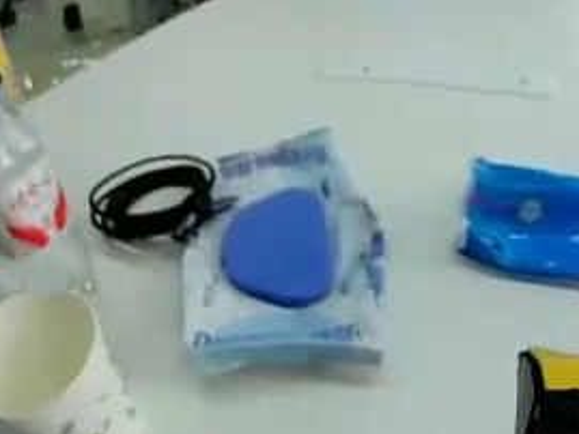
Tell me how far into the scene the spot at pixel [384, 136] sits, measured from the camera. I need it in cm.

From where the picture was taken, the spot at pixel [384, 136] is about 41.1 centimeters away.

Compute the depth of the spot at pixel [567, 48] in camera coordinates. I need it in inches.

The spot at pixel [567, 48] has a depth from the camera of 21.2 inches.

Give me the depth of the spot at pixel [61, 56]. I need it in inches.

The spot at pixel [61, 56] lies at roughly 139.1 inches from the camera.

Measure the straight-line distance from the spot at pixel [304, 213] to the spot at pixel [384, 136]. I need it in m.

The straight-line distance between the spot at pixel [304, 213] and the spot at pixel [384, 136] is 0.136 meters.

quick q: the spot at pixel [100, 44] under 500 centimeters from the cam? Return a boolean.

true

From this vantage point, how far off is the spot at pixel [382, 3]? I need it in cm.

Measured from the camera, the spot at pixel [382, 3] is 79.8 centimeters away.

